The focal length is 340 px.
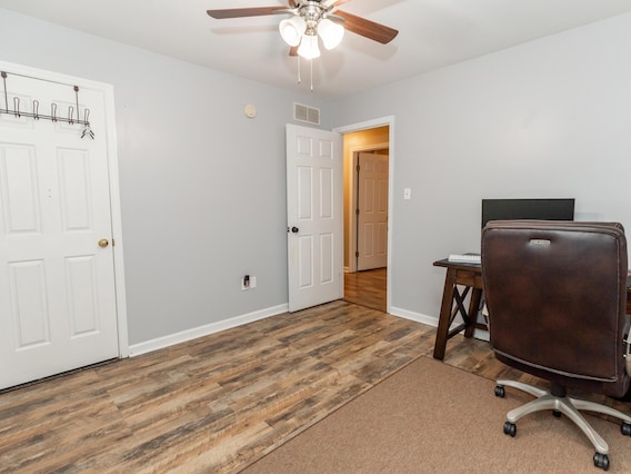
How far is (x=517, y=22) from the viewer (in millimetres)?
2335

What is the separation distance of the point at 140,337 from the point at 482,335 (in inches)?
117

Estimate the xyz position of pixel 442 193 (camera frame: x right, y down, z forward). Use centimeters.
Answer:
(122, -42, 324)

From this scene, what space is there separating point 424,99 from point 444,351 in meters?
2.32

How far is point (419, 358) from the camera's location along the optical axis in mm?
2655

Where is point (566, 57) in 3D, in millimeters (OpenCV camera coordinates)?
(1843, -1320, 2464)

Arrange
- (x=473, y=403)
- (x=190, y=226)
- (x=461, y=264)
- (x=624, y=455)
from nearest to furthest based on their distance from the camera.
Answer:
(x=624, y=455), (x=473, y=403), (x=461, y=264), (x=190, y=226)

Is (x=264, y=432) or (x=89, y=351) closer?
(x=264, y=432)

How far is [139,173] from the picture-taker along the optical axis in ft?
9.06

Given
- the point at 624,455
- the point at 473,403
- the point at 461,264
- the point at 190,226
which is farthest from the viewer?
the point at 190,226

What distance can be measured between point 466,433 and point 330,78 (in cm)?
313

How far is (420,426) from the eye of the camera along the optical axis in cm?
185

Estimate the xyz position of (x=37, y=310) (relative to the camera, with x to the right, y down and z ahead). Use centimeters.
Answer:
(-195, 52, 240)

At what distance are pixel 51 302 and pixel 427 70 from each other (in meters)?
3.67

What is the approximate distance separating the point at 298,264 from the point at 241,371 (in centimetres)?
149

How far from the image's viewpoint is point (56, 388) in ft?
7.60

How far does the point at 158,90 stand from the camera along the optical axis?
2819mm

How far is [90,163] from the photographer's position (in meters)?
2.54

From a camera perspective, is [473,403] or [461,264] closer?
[473,403]

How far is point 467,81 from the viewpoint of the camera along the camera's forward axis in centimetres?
299

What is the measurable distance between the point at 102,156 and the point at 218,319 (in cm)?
172

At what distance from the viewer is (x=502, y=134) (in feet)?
9.27

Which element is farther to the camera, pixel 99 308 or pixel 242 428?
pixel 99 308
